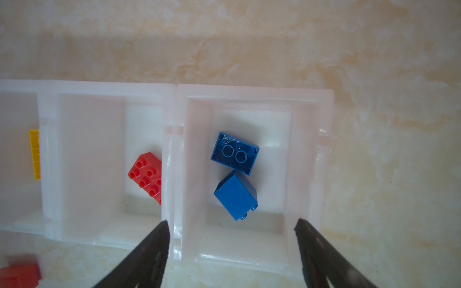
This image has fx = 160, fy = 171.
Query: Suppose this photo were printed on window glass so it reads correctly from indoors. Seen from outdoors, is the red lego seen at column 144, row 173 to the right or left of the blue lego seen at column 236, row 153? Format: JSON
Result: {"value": "right"}
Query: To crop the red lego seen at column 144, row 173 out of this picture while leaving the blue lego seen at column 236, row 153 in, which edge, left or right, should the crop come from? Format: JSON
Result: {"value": "left"}
